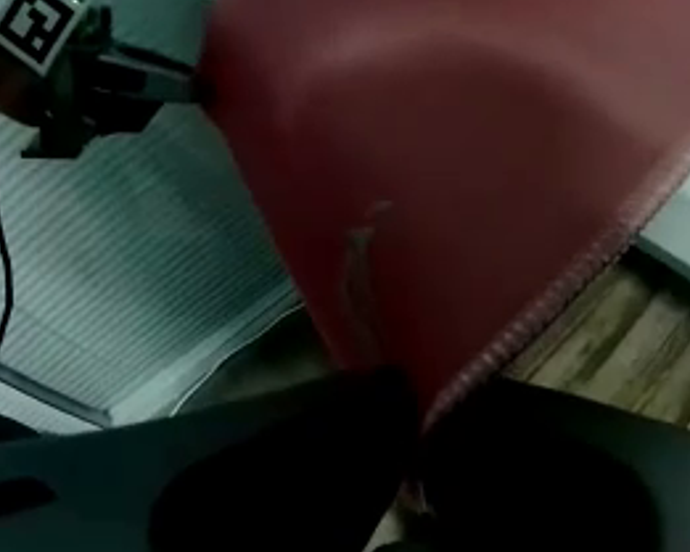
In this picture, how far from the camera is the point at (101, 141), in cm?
62.3 centimeters.

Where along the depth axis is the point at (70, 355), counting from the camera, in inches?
32.7 inches.

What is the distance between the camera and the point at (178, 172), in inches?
28.3 inches.

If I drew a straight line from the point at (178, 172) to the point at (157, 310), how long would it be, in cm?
32.4 centimeters.

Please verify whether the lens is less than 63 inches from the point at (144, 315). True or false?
True.

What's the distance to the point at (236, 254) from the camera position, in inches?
35.2 inches.

